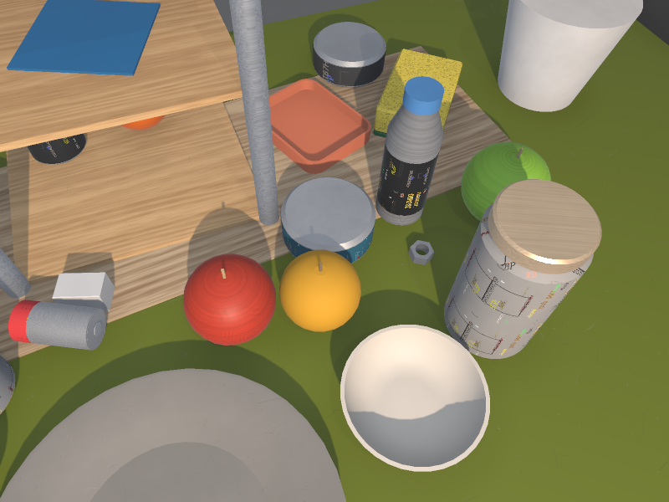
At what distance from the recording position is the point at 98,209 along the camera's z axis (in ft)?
1.62

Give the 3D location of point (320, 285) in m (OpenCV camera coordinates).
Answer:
(-0.010, 0.026, 0.396)

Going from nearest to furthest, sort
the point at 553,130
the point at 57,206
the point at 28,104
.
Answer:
the point at 28,104 → the point at 57,206 → the point at 553,130

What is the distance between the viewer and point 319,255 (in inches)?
16.26

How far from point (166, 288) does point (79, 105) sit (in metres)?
0.17

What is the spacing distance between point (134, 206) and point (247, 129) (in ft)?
0.54

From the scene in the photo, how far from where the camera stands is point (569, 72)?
0.55 meters

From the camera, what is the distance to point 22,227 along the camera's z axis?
480 millimetres

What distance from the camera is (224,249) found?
0.48 metres

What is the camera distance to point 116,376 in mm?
413

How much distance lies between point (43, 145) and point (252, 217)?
8.27 inches

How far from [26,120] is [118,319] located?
17.2 centimetres

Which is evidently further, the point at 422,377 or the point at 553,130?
the point at 553,130

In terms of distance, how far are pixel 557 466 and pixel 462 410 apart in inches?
3.08

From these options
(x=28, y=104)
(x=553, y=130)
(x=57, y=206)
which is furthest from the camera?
(x=553, y=130)

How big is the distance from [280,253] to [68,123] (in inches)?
7.98

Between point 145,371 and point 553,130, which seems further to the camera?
point 553,130

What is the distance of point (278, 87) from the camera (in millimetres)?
612

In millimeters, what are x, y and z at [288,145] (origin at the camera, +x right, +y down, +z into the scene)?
(-47, -107, 537)

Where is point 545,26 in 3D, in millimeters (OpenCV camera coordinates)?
(207, -220, 513)

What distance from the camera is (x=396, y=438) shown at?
1.277 ft

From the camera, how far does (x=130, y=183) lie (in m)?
0.51
